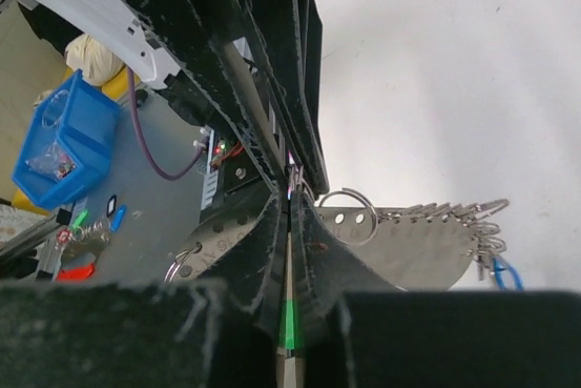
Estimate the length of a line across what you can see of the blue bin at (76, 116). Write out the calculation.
Real size ≈ 24.3 cm
Opposite edges: (22, 190), (111, 101)
Size in pixels = √((111 − 22)² + (190 − 101)²) = 126 px
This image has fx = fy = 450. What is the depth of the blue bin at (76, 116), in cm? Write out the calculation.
Depth = focal length × real size ÷ size in pixels = 450 × 24.3 ÷ 126 = 86.8 cm
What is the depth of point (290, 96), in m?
0.151
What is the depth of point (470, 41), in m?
0.460
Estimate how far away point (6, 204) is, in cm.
247.9
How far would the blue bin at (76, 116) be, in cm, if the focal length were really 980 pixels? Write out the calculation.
Depth = focal length × real size ÷ size in pixels = 980 × 24.3 ÷ 126 = 189.0 cm
